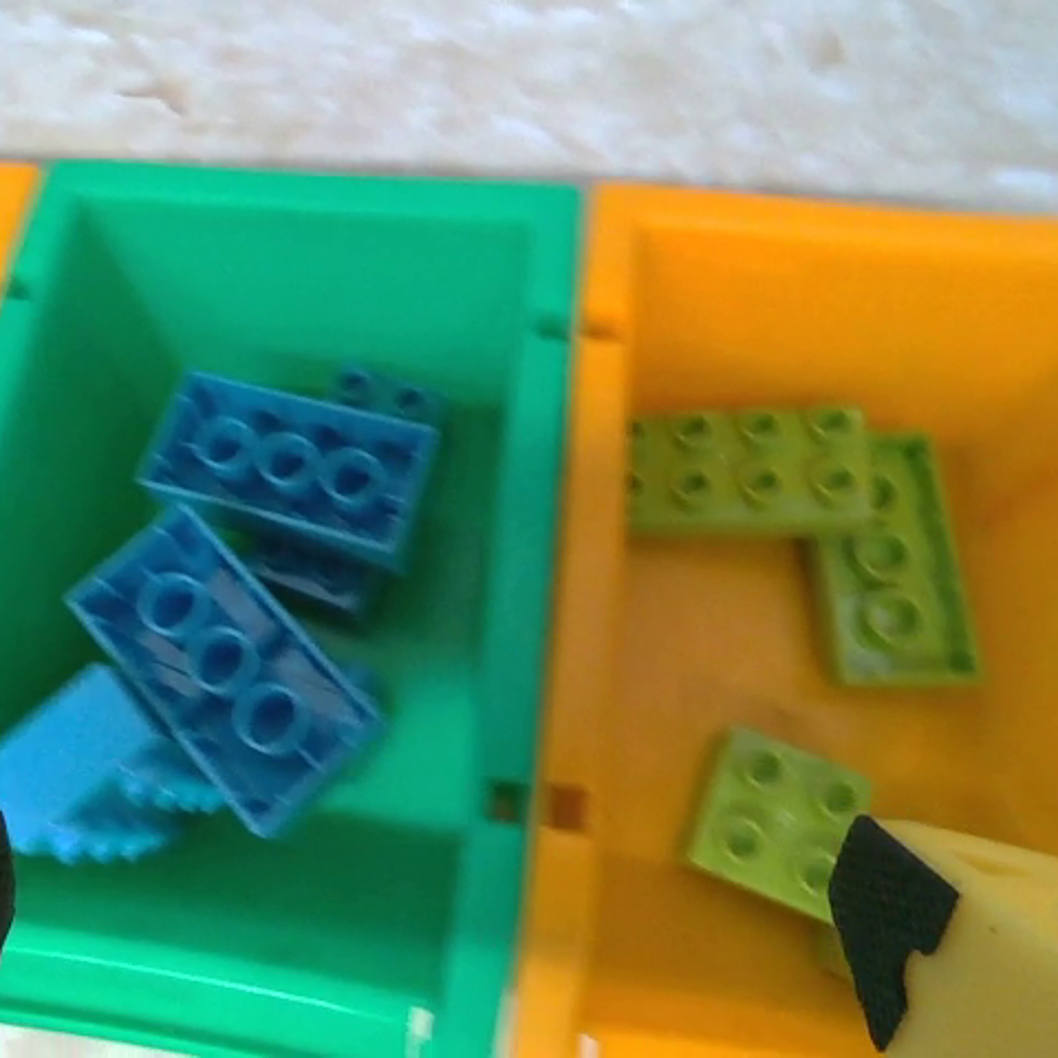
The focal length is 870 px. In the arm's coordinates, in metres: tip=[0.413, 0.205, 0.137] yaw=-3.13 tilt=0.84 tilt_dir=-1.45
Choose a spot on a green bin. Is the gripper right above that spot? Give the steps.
Green bin: pixel (521, 444)
Spot straight below the gripper: (451, 870)
Offset right in the image ~ 0.015 m
Offset up in the image ~ 0.073 m
Image right, in the arm's axes = (cos(yaw), sin(yaw)) = (cos(-3.13), sin(-3.13)) = (-1.000, -0.012)
Image up, in the arm's axes = (-sin(yaw), cos(yaw)) = (0.012, -1.000)
Move = offset right * image right + offset up * image up = 0.015 * (-1.000, -0.012) + 0.073 * (0.012, -1.000) = (-0.014, -0.073) m
Target = tip + move = (0.413, 0.205) + (-0.014, -0.073) = (0.399, 0.132) m
Distance to move = sqrt((-0.014)**2 + (-0.073)**2) = 0.074 m
Lined up (within 0.02 m)? 0.074 >= 0.02, so no
